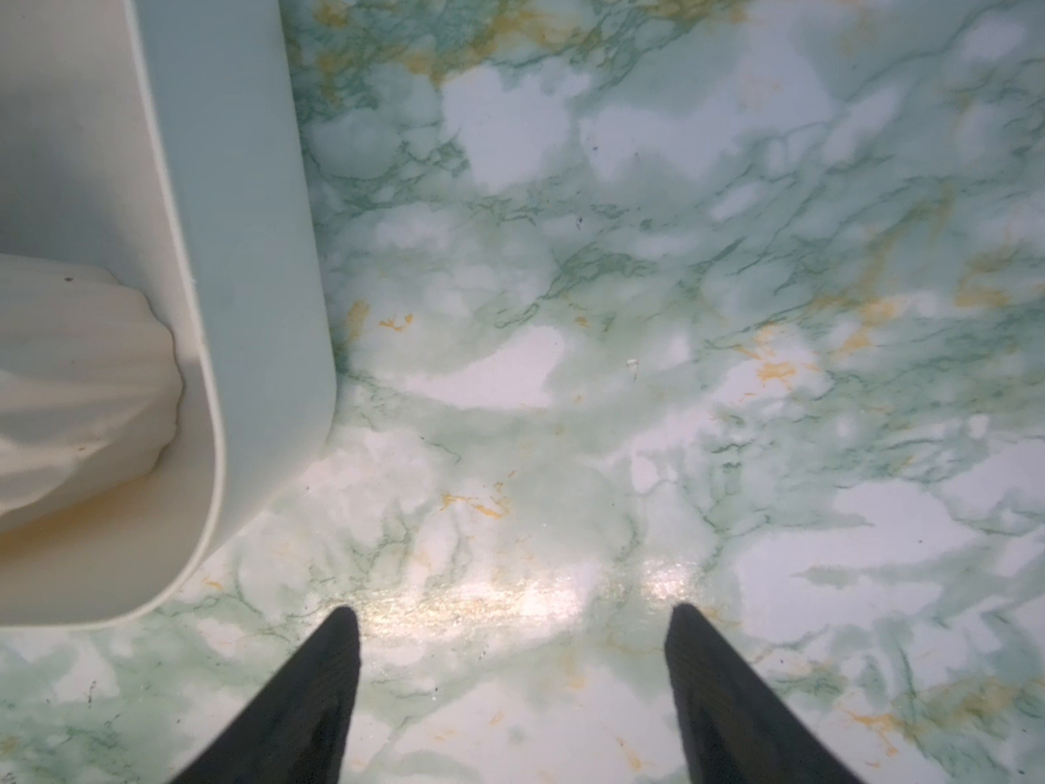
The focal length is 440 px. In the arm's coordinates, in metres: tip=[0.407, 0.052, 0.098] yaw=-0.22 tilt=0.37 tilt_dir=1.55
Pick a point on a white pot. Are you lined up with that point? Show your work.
White pot: pixel (15, 360)
Where the gripper would land: (519, 489)
Error right in the picture ≈ -0.141 m
Error up in the picture ≈ 0.052 m
Picture right, in the arm's axes = (cos(yaw), sin(yaw)) = (cos(-0.22), sin(-0.22)) = (0.976, -0.218)
Picture up, in the arm's axes = (-sin(yaw), cos(yaw)) = (0.218, 0.976)
Move = error right × picture right + error up × picture up = -0.141 × (0.976, -0.218) + 0.052 × (0.218, 0.976) = (-0.126, 0.081) m
Goal = tip + move = (0.407, 0.052) + (-0.126, 0.081) = (0.281, 0.133) m
Distance to move = √((-0.126)² + 0.081²) = 0.150 m
Lined up (within 0.02 m)? 0.150 ≥ 0.02, so no
